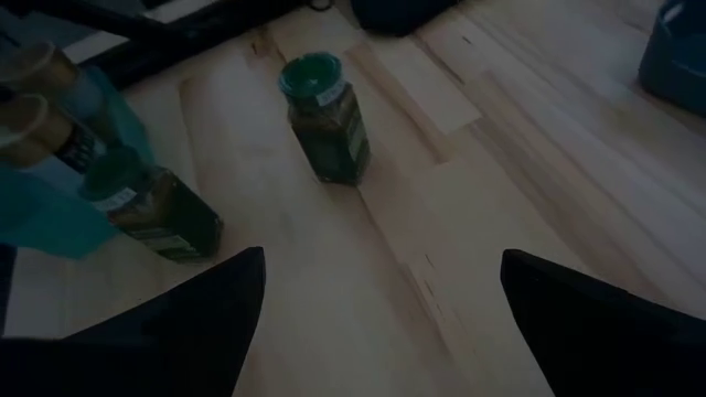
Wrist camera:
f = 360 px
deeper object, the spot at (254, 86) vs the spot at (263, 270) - the spot at (254, 86)
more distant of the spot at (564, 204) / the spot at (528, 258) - the spot at (564, 204)
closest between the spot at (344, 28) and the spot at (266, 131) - the spot at (266, 131)
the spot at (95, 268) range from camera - 32.8 centimetres
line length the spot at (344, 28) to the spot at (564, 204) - 32.9 centimetres
